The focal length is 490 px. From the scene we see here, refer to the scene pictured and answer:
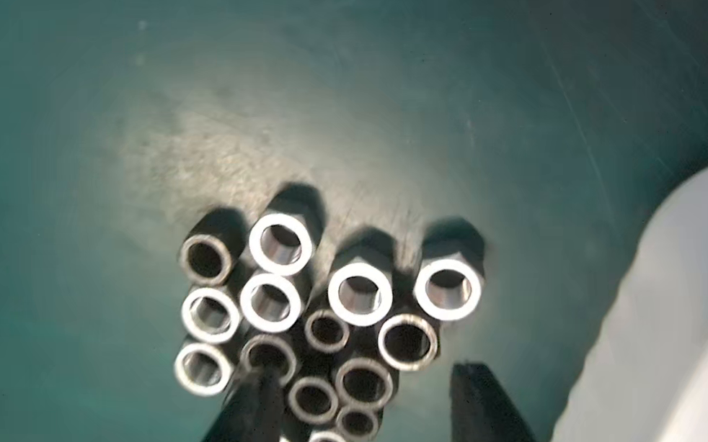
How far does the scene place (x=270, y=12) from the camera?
0.502ft

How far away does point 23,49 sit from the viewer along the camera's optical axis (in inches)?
6.58

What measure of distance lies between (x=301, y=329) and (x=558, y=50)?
13.0cm

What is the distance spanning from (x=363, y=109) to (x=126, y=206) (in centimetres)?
9.9

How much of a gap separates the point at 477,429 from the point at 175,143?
13.5 cm

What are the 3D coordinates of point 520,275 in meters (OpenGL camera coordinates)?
(0.060, -0.017, -0.180)

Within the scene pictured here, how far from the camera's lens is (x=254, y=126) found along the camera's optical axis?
0.169m

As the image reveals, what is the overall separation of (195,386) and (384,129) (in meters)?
0.123

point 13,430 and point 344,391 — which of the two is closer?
point 344,391

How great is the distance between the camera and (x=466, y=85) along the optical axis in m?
0.155

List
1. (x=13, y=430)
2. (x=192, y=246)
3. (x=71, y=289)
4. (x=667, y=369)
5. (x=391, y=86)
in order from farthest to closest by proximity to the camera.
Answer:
(x=13, y=430) → (x=71, y=289) → (x=192, y=246) → (x=391, y=86) → (x=667, y=369)

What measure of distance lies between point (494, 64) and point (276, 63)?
0.072 meters

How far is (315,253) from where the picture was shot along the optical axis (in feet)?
0.611

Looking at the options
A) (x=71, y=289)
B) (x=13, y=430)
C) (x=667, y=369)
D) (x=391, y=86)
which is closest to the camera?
(x=667, y=369)

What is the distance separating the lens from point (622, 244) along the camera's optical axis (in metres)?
0.170

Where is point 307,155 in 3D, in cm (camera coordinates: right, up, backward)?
(-1.7, 2.3, -17.1)

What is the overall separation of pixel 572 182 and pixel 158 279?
0.522 ft

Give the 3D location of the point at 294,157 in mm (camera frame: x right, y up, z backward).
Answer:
(-21, 22, -172)

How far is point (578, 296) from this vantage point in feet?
0.591

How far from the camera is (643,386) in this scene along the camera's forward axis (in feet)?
0.474

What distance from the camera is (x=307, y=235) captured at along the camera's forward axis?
0.169 meters

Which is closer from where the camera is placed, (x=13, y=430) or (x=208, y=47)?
(x=208, y=47)

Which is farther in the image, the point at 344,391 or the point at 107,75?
the point at 344,391
